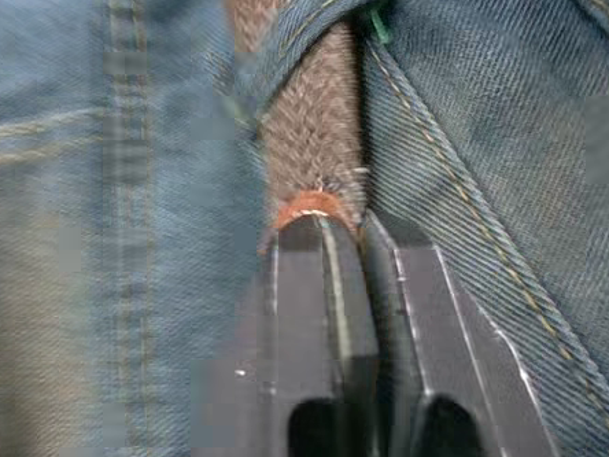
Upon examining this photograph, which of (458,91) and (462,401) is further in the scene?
(458,91)

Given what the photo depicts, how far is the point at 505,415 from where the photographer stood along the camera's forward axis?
0.058m

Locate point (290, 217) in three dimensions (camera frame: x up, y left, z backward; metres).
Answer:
(0.002, 0.002, -0.090)

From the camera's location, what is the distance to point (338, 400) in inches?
2.41

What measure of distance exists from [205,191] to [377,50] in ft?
0.173

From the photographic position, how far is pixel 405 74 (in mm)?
110

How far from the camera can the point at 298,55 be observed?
109mm

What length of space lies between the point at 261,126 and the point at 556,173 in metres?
0.061

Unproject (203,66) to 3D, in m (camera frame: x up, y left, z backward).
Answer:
(0.043, 0.027, -0.142)

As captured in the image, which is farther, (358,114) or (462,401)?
(358,114)

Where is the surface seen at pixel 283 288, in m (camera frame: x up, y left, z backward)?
(-0.007, 0.003, -0.068)

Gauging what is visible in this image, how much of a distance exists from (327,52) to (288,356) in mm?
67

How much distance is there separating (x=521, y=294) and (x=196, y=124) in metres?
0.086

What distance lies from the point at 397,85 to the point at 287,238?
50 millimetres

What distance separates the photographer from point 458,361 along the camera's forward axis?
0.206ft

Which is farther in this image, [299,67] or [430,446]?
[299,67]

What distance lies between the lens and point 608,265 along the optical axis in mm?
98

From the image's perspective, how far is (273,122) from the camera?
0.369ft

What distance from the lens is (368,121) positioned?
0.361 feet

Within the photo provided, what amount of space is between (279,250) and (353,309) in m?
0.013

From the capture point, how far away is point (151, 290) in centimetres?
12.8
